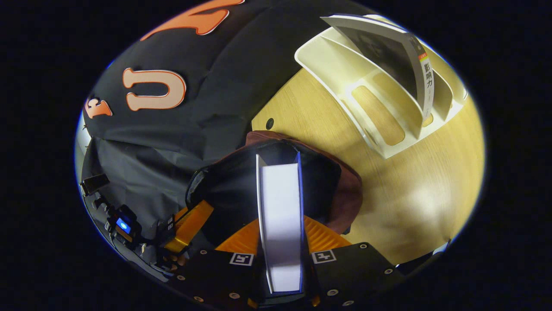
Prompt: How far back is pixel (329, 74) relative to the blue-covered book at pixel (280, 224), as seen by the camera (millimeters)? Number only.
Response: 140

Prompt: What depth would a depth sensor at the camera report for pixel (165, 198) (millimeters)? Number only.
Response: 590

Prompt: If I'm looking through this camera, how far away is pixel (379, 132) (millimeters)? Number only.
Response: 232

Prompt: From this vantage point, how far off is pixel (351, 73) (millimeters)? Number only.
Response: 233

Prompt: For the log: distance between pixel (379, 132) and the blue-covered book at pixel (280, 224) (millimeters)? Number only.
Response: 279

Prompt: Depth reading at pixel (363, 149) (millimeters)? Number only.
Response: 262

